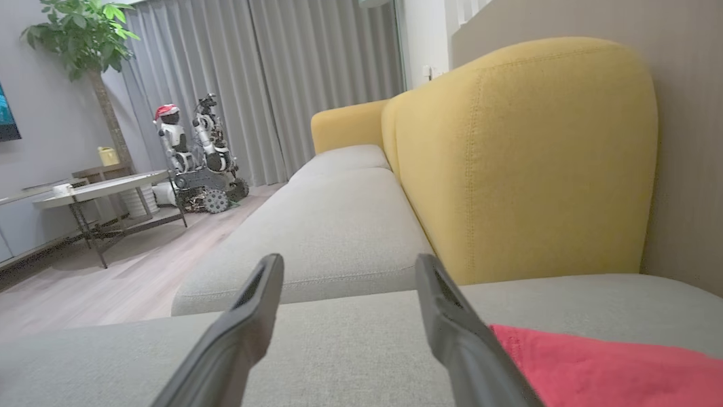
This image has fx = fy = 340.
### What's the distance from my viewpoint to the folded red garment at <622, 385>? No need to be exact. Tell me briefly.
9 in from the camera.

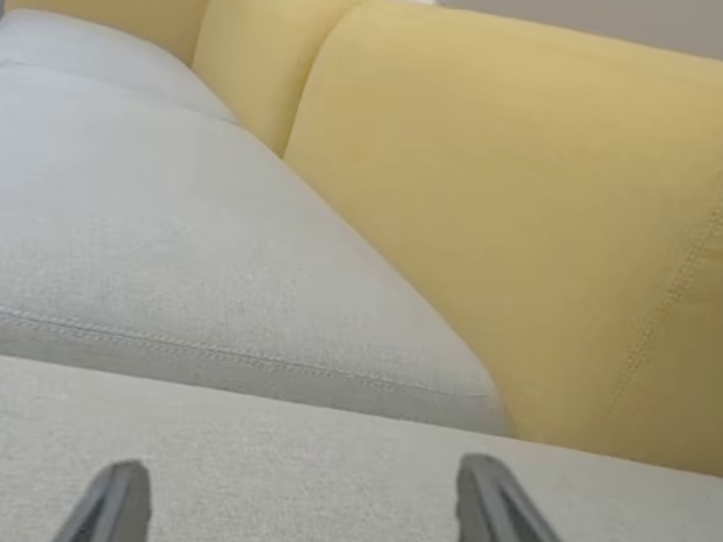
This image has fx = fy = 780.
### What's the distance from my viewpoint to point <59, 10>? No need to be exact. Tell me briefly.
105 in from the camera.

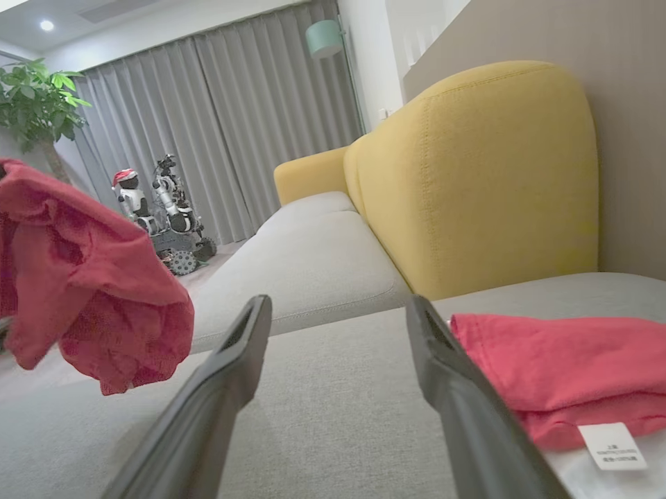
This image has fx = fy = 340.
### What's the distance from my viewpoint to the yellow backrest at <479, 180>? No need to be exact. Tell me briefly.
22 in from the camera.

